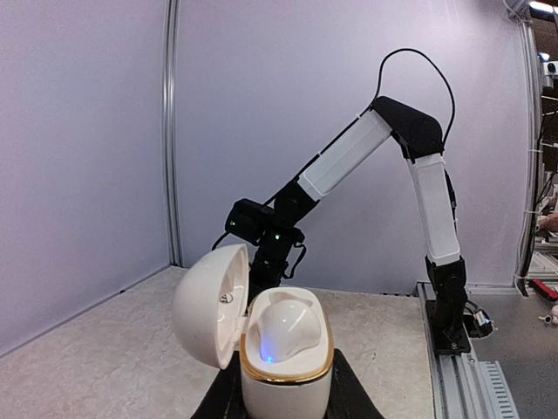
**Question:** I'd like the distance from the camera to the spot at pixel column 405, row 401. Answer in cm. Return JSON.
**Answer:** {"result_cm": 35}

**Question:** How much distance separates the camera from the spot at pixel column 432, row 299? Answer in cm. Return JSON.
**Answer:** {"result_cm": 65}

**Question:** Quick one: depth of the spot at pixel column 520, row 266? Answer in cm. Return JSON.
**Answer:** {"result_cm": 62}

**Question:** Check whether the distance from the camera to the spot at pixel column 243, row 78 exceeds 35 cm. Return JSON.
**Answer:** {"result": true}

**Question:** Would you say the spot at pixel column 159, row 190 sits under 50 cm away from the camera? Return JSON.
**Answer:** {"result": false}

